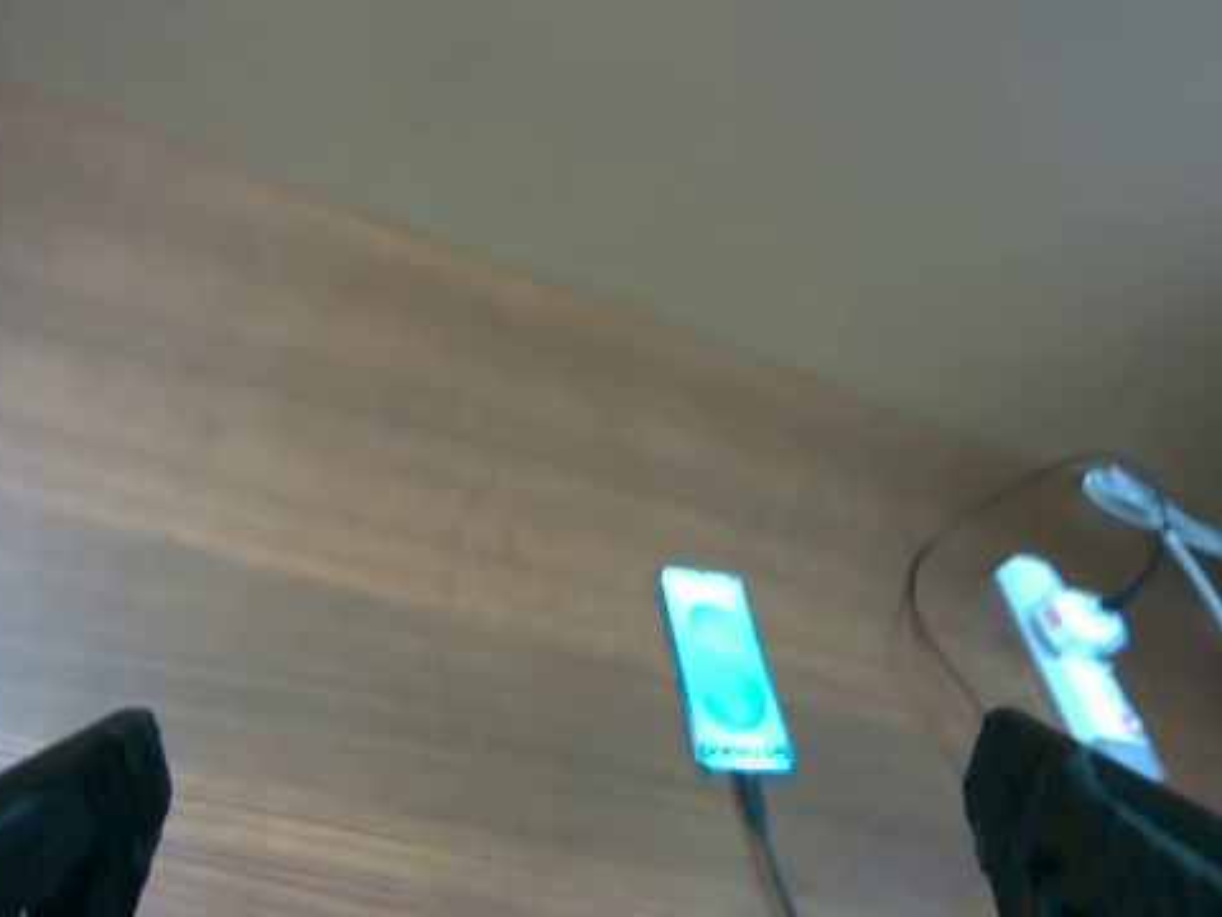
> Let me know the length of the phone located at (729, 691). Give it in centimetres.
Around 14 centimetres, longest side.
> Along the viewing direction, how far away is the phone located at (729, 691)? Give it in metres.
About 0.54 metres.
